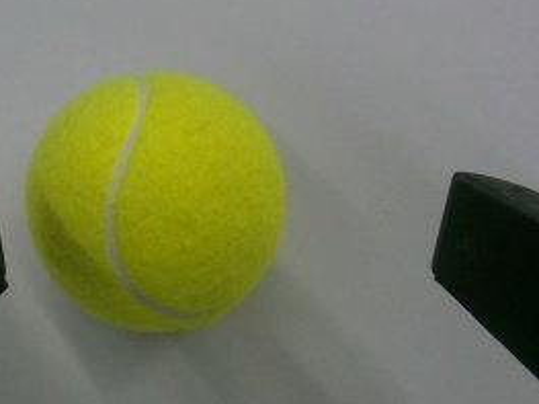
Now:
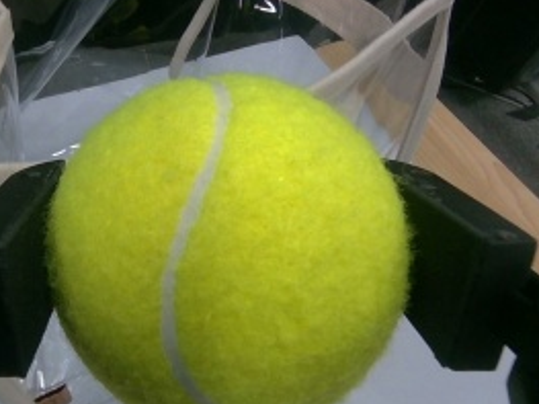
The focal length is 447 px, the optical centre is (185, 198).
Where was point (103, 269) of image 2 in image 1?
moved
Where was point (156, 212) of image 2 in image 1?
moved
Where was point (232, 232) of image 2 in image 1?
moved
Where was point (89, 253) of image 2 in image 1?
moved
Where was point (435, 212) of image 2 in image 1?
on the gripper
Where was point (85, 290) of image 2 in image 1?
moved
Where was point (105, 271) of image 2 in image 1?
moved
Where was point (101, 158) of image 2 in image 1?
moved
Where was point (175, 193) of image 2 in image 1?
moved
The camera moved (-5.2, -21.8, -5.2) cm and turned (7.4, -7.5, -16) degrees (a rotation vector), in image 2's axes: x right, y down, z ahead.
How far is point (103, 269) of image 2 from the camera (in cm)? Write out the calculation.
Same point in image 1: it moved, so can't triangulate
Estimated depth ≈ 6.9 cm
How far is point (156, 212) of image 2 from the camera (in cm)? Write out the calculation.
Same point in image 1: it moved, so can't triangulate
Estimated depth ≈ 6.5 cm
